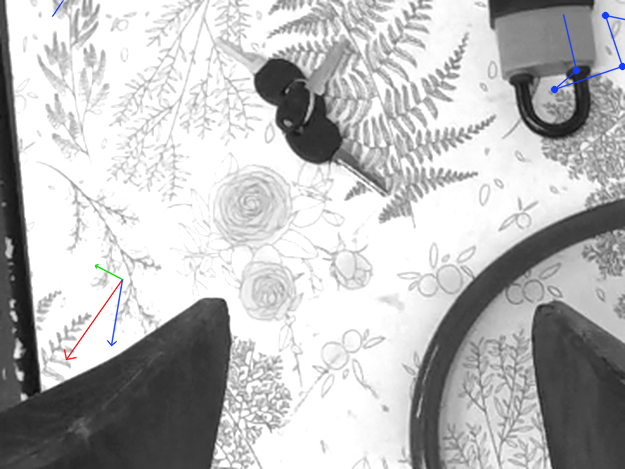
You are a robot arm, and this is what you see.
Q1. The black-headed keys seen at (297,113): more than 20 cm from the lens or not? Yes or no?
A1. yes

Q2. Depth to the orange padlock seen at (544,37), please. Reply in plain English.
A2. Roughly 31.8 cm.

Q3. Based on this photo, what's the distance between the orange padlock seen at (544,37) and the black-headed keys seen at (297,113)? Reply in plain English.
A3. About 11.6 cm, straight-line.

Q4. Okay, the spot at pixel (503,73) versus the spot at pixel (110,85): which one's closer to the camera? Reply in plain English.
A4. The spot at pixel (503,73) is closest.

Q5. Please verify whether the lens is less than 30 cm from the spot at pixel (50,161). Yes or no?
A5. no

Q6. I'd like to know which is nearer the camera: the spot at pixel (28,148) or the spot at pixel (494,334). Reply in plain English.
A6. The spot at pixel (494,334), I think.

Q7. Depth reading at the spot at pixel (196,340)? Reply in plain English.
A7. 12.4 cm or so.

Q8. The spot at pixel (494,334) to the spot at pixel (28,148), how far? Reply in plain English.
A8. 24.7 cm

